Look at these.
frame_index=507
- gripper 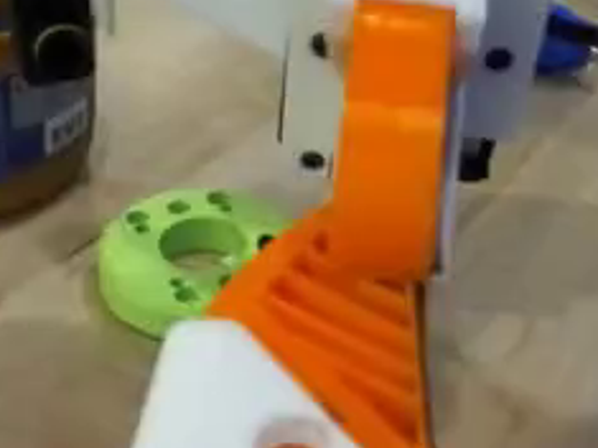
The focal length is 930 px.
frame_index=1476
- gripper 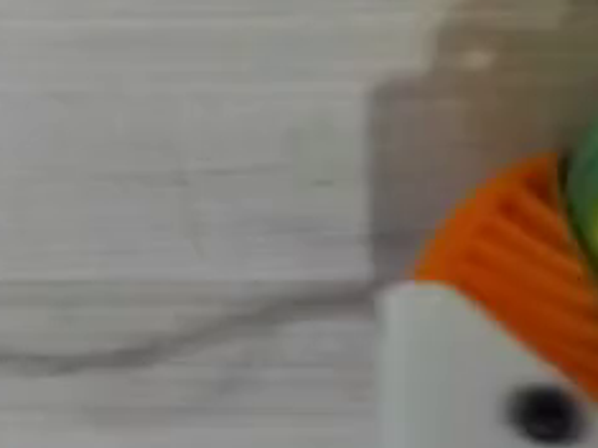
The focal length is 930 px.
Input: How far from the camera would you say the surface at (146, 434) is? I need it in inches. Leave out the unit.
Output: 9.1
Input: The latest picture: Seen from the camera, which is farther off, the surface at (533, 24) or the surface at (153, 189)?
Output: surface at (153, 189)
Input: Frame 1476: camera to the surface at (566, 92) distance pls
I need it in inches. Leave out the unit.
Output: 7.1
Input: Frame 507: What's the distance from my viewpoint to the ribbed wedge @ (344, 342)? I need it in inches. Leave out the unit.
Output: 6.2
